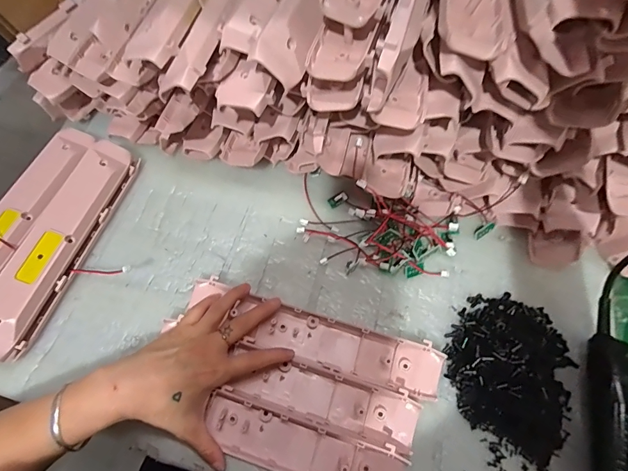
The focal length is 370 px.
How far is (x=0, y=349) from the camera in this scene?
347 millimetres

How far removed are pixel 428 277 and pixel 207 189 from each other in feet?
0.987

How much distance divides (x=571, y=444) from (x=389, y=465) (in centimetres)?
18.5

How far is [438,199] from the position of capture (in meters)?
0.497

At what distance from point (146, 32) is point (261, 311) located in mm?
302

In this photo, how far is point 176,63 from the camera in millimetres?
349

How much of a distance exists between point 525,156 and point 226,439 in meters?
0.409

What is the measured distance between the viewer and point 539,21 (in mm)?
283

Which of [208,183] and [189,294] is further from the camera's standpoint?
[208,183]

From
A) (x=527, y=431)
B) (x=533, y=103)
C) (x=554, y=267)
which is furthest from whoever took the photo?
(x=554, y=267)

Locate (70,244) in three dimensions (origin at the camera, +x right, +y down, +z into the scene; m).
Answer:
(-0.278, 0.010, 0.400)

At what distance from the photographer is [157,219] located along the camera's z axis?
46.4cm

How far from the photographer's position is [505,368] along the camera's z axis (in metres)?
0.398

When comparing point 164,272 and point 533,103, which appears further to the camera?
point 164,272

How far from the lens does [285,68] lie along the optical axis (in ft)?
1.108

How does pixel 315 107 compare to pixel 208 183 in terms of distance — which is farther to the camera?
pixel 208 183

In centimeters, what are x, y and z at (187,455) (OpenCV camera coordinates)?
(-12.4, 21.5, 35.5)

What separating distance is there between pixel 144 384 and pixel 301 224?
25.0 centimetres

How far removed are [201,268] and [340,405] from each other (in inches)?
8.50

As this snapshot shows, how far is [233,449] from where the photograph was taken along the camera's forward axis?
13.95 inches

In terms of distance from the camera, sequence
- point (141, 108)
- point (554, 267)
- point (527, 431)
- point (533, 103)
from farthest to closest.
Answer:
point (554, 267), point (141, 108), point (527, 431), point (533, 103)

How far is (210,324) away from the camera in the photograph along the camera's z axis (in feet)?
1.208

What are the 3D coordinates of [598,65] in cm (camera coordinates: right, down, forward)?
(23.2, -14.0, 33.2)
